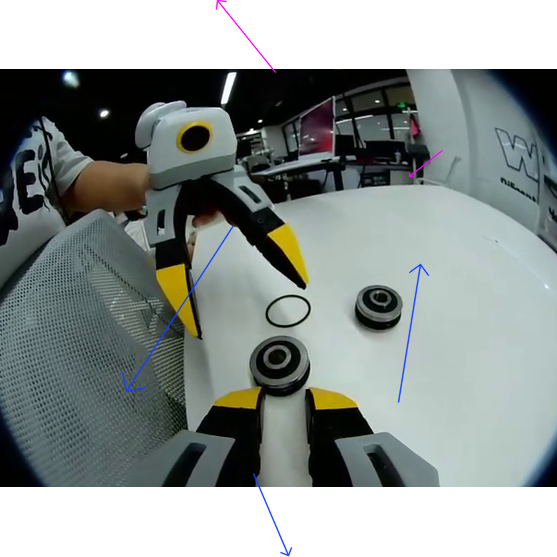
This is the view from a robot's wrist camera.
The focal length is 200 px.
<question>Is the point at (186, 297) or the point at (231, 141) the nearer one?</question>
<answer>The point at (186, 297), it seems.</answer>
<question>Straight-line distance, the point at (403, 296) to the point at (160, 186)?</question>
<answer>Straight line: 24.8 cm.</answer>
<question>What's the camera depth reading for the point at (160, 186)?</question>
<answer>I'd estimate 13.0 cm.</answer>
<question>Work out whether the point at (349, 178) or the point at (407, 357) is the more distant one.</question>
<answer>the point at (349, 178)</answer>
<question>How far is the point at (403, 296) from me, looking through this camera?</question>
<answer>I'd estimate 16.9 cm.</answer>
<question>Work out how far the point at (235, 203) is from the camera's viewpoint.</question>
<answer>It's about 15.0 cm away.</answer>
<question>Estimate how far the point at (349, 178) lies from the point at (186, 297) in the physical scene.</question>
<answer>That's roughly 198.9 cm.</answer>
